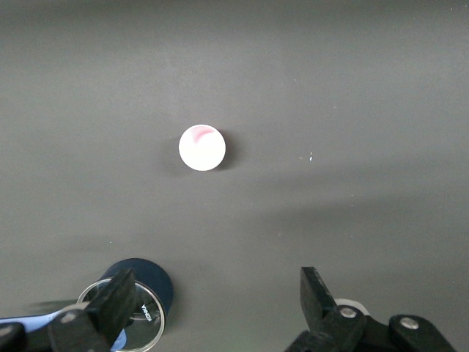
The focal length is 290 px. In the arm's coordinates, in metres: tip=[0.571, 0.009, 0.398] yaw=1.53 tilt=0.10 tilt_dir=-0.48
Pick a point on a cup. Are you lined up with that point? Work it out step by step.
Cup: pixel (201, 147)
Spot straight below the gripper: (240, 174)
Error right in the image: about -0.071 m
Error up in the image: about 0.053 m
Image right, in the arm's axes = (cos(yaw), sin(yaw)) = (cos(1.53), sin(1.53)) = (0.041, 0.999)
Image up, in the arm's axes = (-sin(yaw), cos(yaw)) = (-0.999, 0.041)
Move = error right * image right + error up * image up = -0.071 * (0.041, 0.999) + 0.053 * (-0.999, 0.041) = (-0.056, -0.069) m
Goal = tip + move = (0.571, 0.009) + (-0.056, -0.069) = (0.515, -0.060) m
Distance to move = sqrt((-0.056)^2 + (-0.069)^2) = 0.089 m
Lined up (within 0.02 m)? 0.089 >= 0.02, so no
